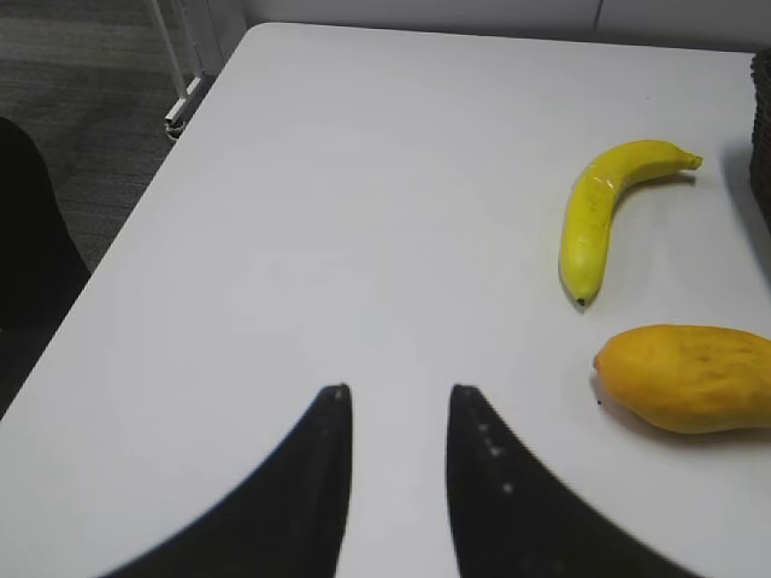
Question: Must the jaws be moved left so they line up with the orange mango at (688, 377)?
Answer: nope

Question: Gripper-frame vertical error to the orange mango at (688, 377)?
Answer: Go 0.081m down.

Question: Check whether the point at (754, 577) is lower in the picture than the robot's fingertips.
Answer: Yep.

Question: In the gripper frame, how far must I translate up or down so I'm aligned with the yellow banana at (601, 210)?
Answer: It's 0.030m down.

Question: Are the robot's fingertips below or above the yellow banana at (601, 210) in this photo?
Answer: The robot's fingertips appear below the yellow banana at (601, 210) in the photo.

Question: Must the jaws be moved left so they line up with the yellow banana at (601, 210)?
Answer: nope

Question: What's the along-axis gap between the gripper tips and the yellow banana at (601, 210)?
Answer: 0.288m ahead.

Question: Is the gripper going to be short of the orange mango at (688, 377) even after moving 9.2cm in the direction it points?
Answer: yep

